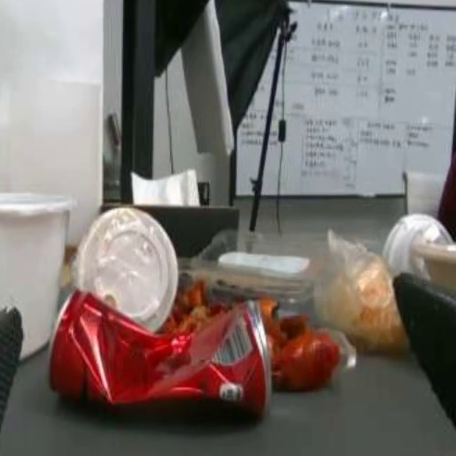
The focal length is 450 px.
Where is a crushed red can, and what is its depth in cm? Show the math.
Location: (110, 362)
Opposite edges: (50, 344), (269, 360)
Span in pixels = √((269 - 50)² + (360 - 344)²) = 220 px
Real span ≈ 12.8 cm
Distance = focal length × real span / span in pixels = 450 × 12.8 / 220 = 26.2 cm
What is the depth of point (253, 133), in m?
2.66
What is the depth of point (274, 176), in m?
2.72
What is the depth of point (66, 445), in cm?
24.3
